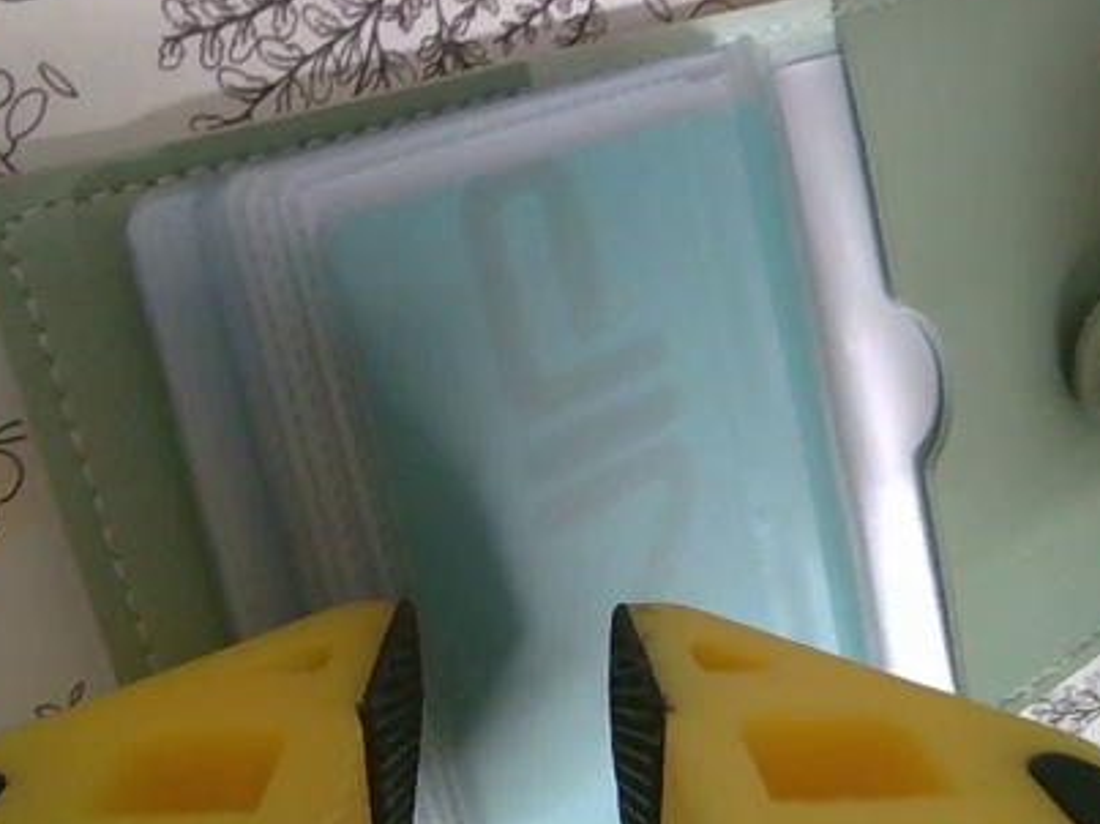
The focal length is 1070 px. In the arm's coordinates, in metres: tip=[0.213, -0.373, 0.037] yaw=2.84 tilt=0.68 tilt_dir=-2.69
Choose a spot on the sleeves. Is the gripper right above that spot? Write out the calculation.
Sleeves: at (192, 399)
Going straight down, the gripper lands at: (444, 608)
Error right in the image ≈ -0.023 m
Error up in the image ≈ 0.022 m
Image right, in the arm's axes = (cos(yaw), sin(yaw)) = (cos(2.84), sin(2.84)) = (-0.955, 0.297)
Image up, in the arm's axes = (-sin(yaw), cos(yaw)) = (-0.297, -0.955)
Move = error right × image right + error up × image up = -0.023 × (-0.955, 0.297) + 0.022 × (-0.297, -0.955) = (0.015, -0.028) m
Goal = tip + move = (0.213, -0.373) + (0.015, -0.028) = (0.228, -0.401) m
Distance to move = √(0.015² + (-0.028)²) = 0.032 m
Lined up (within 0.02 m)? 0.032 ≥ 0.02, so no
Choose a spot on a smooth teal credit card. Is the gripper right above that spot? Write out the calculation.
Smooth teal credit card: at (569, 427)
Going straight down, the gripper lands at: (444, 608)
Error right in the image ≈ 0.015 m
Error up in the image ≈ 0.017 m
Image right, in the arm's axes = (cos(yaw), sin(yaw)) = (cos(2.84), sin(2.84)) = (-0.955, 0.297)
Image up, in the arm's axes = (-sin(yaw), cos(yaw)) = (-0.297, -0.955)
Move = error right × image right + error up × image up = 0.015 × (-0.955, 0.297) + 0.017 × (-0.297, -0.955) = (-0.019, -0.012) m
Goal = tip + move = (0.213, -0.373) + (-0.019, -0.012) = (0.194, -0.385) m
Distance to move = √((-0.019)² + (-0.012)²) = 0.022 m
Lined up (within 0.02 m)? 0.022 ≥ 0.02, so no
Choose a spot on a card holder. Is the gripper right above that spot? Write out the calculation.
Card holder: at (992, 236)
Going straight down, the gripper lands at: (444, 608)
Error right in the image ≈ 0.085 m
Error up in the image ≈ 0.037 m
Image right, in the arm's axes = (cos(yaw), sin(yaw)) = (cos(2.84), sin(2.84)) = (-0.955, 0.297)
Image up, in the arm's axes = (-sin(yaw), cos(yaw)) = (-0.297, -0.955)
Move = error right × image right + error up × image up = 0.085 × (-0.955, 0.297) + 0.037 × (-0.297, -0.955) = (-0.092, -0.010) m
Goal = tip + move = (0.213, -0.373) + (-0.092, -0.010) = (0.121, -0.383) m
Distance to move = √((-0.092)² + (-0.010)²) = 0.093 m
Lined up (within 0.02 m)? 0.093 ≥ 0.02, so no
